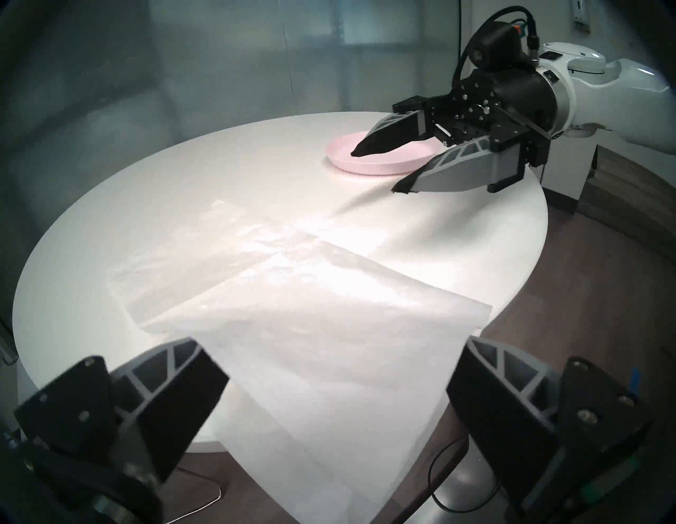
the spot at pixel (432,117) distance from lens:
238mm.
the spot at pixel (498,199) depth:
284mm.
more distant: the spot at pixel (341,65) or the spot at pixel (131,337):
The spot at pixel (341,65).
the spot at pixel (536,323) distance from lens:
953mm.
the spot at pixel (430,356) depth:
150mm.
